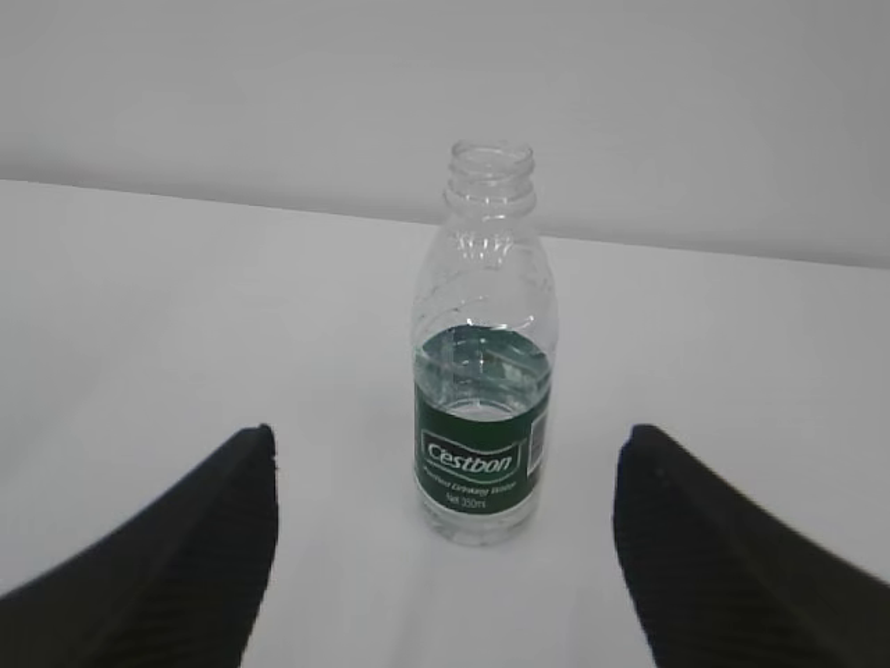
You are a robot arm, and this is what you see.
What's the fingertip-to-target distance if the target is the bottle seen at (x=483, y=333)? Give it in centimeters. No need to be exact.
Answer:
About 13 centimeters.
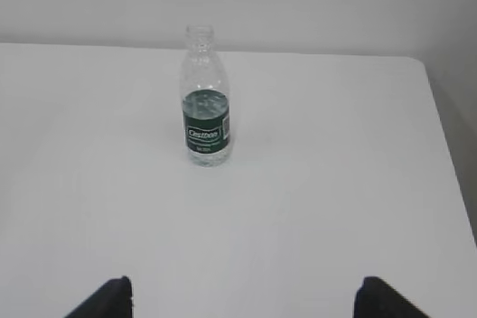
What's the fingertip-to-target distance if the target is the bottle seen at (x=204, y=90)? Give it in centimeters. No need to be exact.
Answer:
About 41 centimeters.
